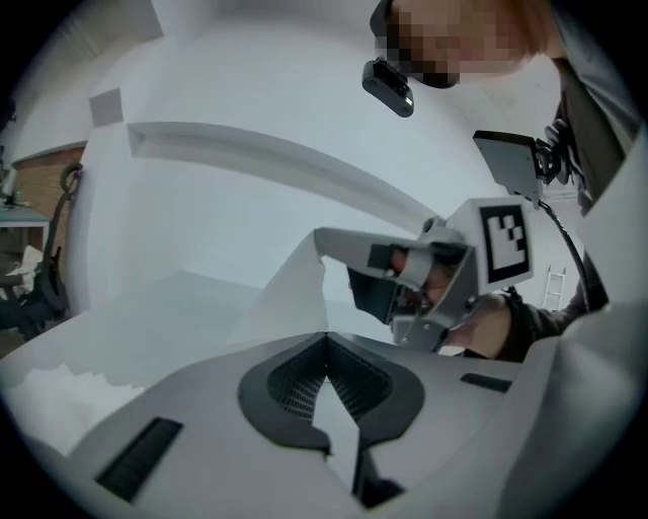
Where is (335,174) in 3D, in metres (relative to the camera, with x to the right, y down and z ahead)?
(0.068, -0.502, 0.837)

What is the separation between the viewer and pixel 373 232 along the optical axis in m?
0.954

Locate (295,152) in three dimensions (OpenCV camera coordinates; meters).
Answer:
(-0.149, -0.549, 0.684)

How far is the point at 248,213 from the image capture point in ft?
2.406

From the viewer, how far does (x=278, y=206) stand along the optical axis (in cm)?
77.5

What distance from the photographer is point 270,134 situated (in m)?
0.564

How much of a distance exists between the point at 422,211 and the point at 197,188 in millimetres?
1417

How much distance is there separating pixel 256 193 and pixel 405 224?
3.300 ft

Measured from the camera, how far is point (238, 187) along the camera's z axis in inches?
27.51

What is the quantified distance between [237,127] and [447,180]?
143.4 centimetres

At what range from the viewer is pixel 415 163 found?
2.706 feet

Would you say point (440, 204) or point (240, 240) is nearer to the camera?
point (240, 240)

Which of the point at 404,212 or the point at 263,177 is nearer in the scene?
the point at 263,177

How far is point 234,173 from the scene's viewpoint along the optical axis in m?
0.681

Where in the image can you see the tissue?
[288,299]

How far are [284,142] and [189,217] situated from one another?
24.32 inches

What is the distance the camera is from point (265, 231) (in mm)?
771

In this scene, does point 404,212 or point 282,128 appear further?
point 404,212
